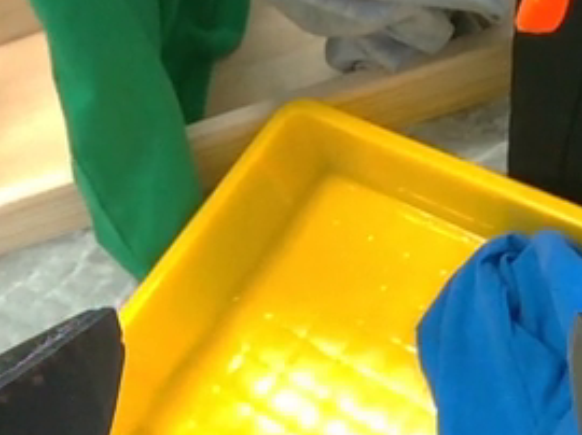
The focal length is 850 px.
Estimate the camera's range to the surface at (220, 311).
[1] 54.3 centimetres
[2] 80.9 centimetres
[3] 120.3 centimetres
[4] 36.5 centimetres
[1] 54.3 centimetres
Tell me the distance from the camera to the surface at (50, 194).
[1] 31.9 centimetres
[2] 9.4 centimetres
[3] 17.3 centimetres
[4] 58.9 centimetres
[4] 58.9 centimetres
Estimate how far from the lens the surface at (399, 97) is.
[1] 81.4 centimetres
[2] 120.8 centimetres
[3] 54.9 centimetres
[4] 179.2 centimetres
[3] 54.9 centimetres
